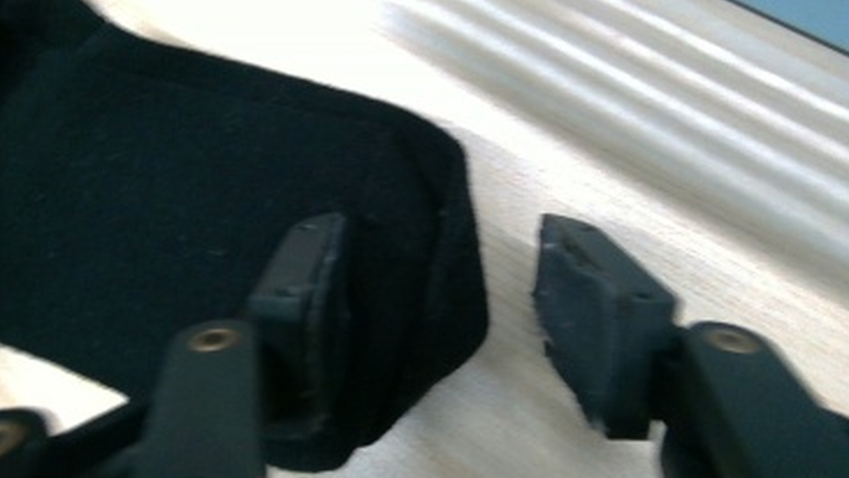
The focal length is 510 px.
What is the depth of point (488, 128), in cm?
12.2
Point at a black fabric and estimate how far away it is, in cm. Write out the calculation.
Pixel: (121, 158)
Endpoints: (112, 384), (233, 62)
Apparent size = √((233 - 112)² + (384 - 62)²) = 344 px
Physical size ≈ 8.1 cm
Distance from the camera = focal length · physical size / apparent size = 510 · 8.1 / 344 = 12.0 cm
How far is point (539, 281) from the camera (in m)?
0.090
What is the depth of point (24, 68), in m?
0.136
